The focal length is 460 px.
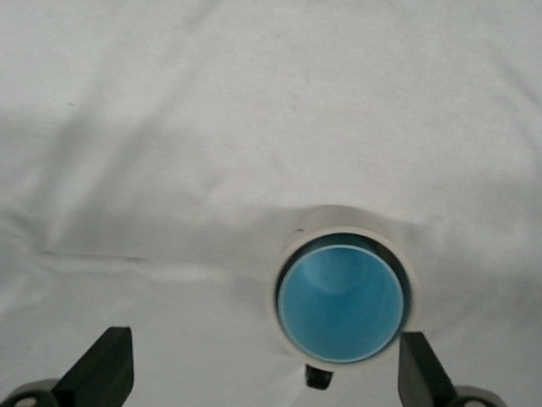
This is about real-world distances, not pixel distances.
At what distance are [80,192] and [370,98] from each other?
0.243 meters

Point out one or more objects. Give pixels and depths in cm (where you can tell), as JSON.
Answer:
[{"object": "white mug", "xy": [341, 220]}, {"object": "white satin cloth", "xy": [269, 67], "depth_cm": 34.3}, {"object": "light-blue cup", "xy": [338, 302]}]

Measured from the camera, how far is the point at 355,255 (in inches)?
13.91

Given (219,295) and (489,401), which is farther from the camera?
(219,295)

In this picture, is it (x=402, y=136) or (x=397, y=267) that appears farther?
(x=402, y=136)

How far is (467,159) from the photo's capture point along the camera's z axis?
340 mm

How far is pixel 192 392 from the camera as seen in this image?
1.316ft

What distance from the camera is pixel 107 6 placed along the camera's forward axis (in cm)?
34.7

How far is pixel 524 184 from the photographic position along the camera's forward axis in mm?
339

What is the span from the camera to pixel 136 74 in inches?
13.98

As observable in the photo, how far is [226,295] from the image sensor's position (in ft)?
1.253

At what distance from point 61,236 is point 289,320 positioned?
212 millimetres

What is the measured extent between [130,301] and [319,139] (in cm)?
20.7

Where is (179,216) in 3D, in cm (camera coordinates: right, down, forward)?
(-7.3, 1.0, 37.3)

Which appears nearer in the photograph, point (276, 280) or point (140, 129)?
point (276, 280)

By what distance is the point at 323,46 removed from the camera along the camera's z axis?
33.6 cm

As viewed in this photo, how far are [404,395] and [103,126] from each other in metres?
0.307

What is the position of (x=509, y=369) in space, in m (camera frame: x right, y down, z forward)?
(0.195, 0.136, 0.368)
